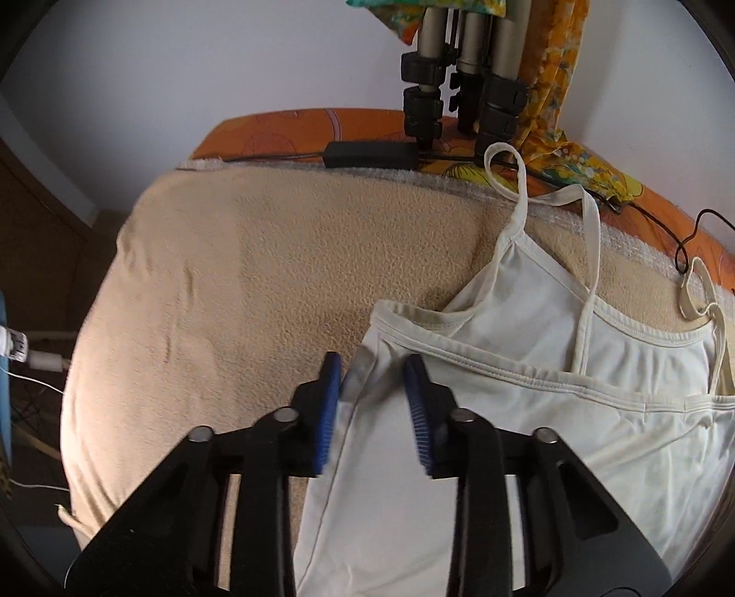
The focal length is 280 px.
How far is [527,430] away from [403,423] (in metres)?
0.058

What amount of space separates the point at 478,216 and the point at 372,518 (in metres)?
0.169

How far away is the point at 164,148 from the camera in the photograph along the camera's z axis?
0.360 metres

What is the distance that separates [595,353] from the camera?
11.2 cm

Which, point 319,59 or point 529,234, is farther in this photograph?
point 319,59

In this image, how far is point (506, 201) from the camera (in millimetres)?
158

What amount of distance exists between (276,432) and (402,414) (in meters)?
0.064

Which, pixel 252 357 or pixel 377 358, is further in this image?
pixel 252 357

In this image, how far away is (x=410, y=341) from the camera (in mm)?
117

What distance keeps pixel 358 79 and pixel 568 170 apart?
0.623 feet

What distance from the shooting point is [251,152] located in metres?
0.211

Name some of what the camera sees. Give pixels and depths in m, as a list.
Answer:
- black adapter (367,154): 0.182 m

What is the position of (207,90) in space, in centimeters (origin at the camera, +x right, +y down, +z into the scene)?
(-19.4, -24.0, 23.4)

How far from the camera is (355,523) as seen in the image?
0.096 m

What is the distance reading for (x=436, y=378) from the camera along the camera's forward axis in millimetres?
116

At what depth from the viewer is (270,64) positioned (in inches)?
7.68

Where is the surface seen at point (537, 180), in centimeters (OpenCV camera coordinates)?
(12.0, -7.7, 16.3)

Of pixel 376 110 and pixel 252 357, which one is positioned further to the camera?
pixel 376 110
